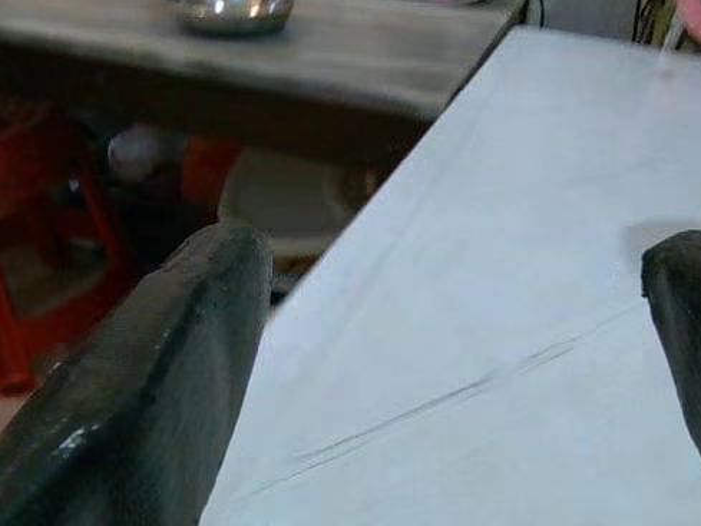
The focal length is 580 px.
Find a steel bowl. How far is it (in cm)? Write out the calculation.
Position in the image: (245, 9)
Edge pixels: (173, 14), (293, 5)
Apparent span = √((293 − 173)² + (14 − 5)²) = 120 px
Actual span ≈ 12.2 cm
Depth = focal length × actual span / apparent span = 580 × 12.2 / 120 = 59.0 cm
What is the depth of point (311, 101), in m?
0.509
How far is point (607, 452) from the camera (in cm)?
18.9
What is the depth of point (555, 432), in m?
0.195
